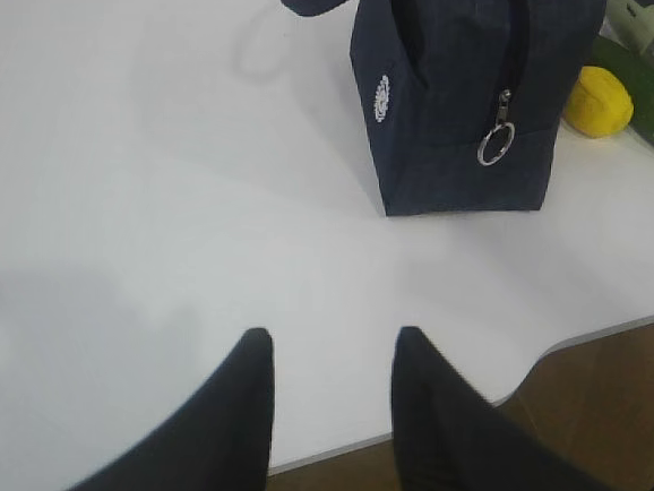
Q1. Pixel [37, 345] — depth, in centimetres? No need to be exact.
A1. Approx. 37 cm

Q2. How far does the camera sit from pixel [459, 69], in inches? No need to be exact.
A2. Approx. 12 in

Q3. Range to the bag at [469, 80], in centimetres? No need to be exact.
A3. Approx. 32 cm

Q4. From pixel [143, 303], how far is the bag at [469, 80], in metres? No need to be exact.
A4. Approx. 0.26 m

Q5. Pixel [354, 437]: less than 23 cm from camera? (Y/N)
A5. N

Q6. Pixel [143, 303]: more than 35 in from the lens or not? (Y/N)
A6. N

